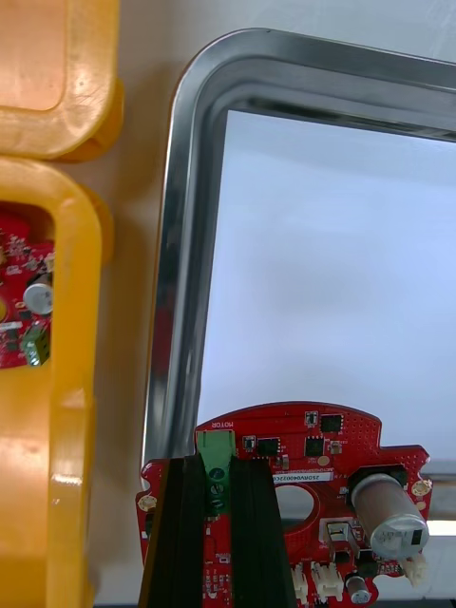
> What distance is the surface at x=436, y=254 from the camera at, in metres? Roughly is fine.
0.22
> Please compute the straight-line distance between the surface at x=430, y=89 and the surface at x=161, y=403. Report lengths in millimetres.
198
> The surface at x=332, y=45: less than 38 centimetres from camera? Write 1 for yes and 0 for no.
1
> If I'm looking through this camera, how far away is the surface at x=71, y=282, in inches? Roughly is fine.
5
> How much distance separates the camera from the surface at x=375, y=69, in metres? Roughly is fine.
0.16
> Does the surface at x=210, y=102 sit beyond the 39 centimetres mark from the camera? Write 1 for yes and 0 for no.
0
